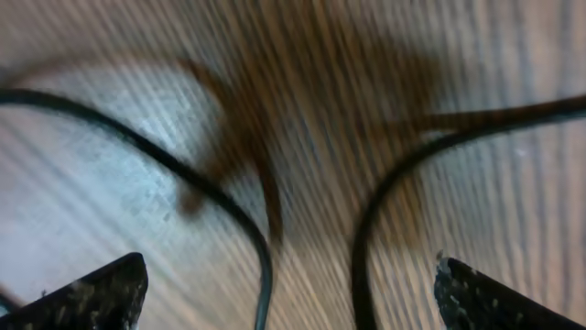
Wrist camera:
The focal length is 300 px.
Can you tell me which is farther away, the spot at pixel 59,267 or the spot at pixel 355,143?
the spot at pixel 59,267
Could you check if the spot at pixel 541,283 is closer to the camera than 90 millimetres?
no
Are the camera and the spot at pixel 385,293 separated by more than 170 millimetres?
no
